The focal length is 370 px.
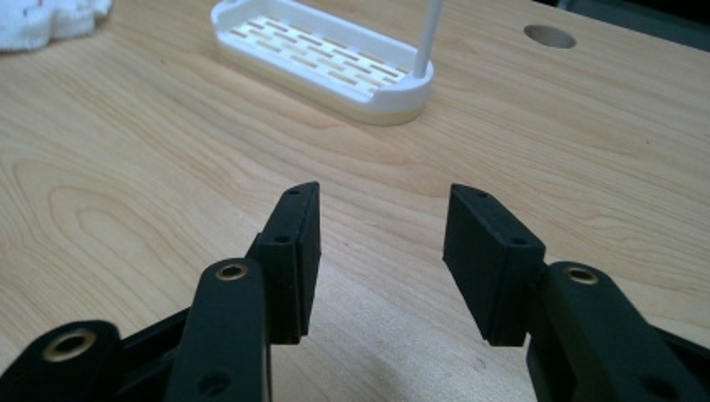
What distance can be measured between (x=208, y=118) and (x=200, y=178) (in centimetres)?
5.0

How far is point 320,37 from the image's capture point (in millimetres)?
269

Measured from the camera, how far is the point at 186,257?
15.2 centimetres

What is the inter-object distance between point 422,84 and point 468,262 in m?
0.151

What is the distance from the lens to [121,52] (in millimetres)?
255

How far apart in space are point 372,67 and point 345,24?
0.043 metres

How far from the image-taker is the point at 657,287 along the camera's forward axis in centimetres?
16.5

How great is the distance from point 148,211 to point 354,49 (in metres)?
0.176

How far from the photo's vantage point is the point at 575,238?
0.587 ft

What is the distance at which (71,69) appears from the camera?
23.5 centimetres

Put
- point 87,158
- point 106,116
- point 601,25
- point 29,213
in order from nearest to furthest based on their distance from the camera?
point 29,213 → point 87,158 → point 106,116 → point 601,25

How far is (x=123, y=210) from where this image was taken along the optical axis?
165 millimetres

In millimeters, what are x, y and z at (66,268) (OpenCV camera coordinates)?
(-114, 27, 143)

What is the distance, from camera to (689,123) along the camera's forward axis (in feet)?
0.864

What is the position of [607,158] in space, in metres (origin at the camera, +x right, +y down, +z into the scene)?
(0.158, -0.026, 0.226)

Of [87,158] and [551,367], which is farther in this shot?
[87,158]

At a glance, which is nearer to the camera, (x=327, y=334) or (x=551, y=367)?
(x=551, y=367)
